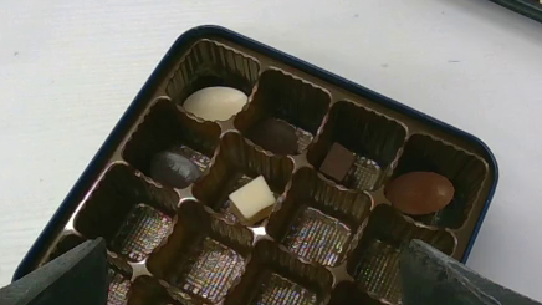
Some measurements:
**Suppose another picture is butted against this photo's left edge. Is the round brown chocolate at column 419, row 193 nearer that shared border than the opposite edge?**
No.

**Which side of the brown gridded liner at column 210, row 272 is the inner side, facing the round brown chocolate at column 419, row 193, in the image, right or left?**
Right.

